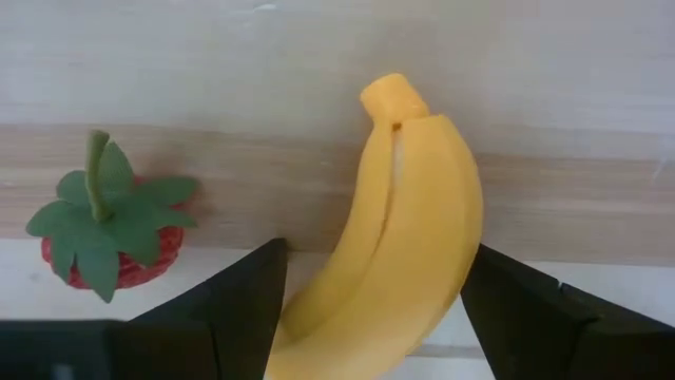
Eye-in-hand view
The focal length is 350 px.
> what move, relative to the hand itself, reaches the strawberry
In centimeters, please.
left by 6.4cm, up by 2.1cm, back by 2.6cm
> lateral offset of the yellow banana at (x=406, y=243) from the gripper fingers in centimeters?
right by 0.4cm
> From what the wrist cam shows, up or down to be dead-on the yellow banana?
up
